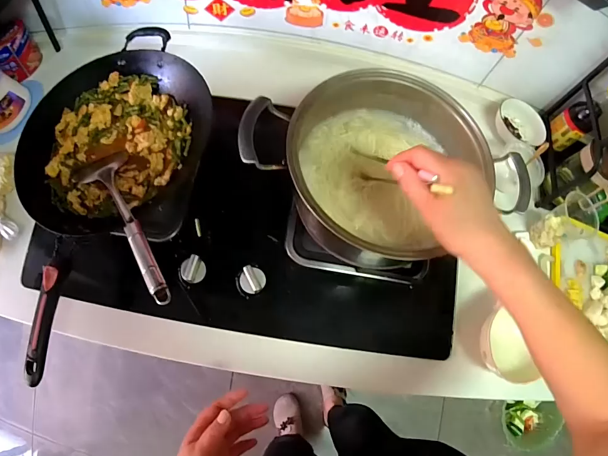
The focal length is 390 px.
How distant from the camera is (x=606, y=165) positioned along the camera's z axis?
1.830ft

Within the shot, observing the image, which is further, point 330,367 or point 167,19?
point 167,19

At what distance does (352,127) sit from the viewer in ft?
1.75

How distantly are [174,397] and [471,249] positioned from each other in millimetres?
1173

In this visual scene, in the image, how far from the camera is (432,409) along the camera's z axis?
130.2cm

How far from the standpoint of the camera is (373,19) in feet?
2.02

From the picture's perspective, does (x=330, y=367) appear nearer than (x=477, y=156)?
No

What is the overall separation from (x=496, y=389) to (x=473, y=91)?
0.60m

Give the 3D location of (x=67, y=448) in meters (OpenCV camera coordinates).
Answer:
(-0.926, 0.781, 1.072)

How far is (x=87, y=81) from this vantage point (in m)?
0.59

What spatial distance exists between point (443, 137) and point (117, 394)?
4.326 ft

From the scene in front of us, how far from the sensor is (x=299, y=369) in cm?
54.3

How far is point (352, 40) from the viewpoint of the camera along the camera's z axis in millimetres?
676

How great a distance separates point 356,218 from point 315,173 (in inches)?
3.27

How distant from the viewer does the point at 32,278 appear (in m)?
0.52

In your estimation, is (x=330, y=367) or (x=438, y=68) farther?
(x=438, y=68)

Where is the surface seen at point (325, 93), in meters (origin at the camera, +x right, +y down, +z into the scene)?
(0.024, -0.172, 0.466)

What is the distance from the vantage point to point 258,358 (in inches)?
21.18

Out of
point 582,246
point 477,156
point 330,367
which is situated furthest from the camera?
point 582,246

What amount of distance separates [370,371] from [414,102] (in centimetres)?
41.1

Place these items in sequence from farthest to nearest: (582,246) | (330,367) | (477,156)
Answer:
(582,246)
(330,367)
(477,156)

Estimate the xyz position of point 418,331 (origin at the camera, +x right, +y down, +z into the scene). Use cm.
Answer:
(18.0, 16.1, 56.8)

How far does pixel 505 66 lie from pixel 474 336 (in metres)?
0.52
